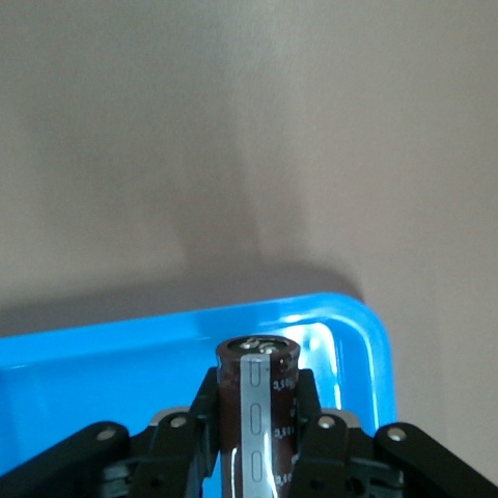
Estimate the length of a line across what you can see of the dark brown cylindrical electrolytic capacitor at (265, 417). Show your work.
Real size ≈ 2.4 cm
Edge pixels: (220, 417), (294, 417)
Size in pixels = 294 - 220 = 74 px
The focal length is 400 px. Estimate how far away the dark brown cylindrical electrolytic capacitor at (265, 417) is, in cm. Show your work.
Distance = focal length · real size / size in pixels = 400 · 2.4 / 74 = 13.0 cm
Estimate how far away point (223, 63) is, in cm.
21.8
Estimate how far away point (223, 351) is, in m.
0.135
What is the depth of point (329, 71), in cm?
22.5
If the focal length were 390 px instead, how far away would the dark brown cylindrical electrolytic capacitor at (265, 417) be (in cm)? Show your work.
Distance = focal length · real size / size in pixels = 390 · 2.4 / 74 = 12.6 cm
